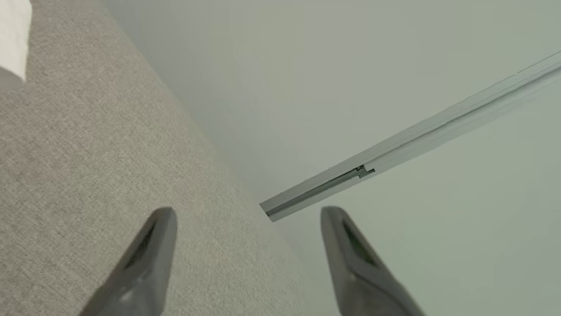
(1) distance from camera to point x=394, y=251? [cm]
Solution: 87.3 cm
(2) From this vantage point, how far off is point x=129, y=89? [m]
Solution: 0.321 m
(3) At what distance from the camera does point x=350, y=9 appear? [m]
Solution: 0.625 m
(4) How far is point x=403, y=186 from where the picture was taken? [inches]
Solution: 31.3 in
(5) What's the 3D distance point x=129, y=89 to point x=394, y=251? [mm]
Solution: 742 mm
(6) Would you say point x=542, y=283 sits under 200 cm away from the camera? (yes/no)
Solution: yes
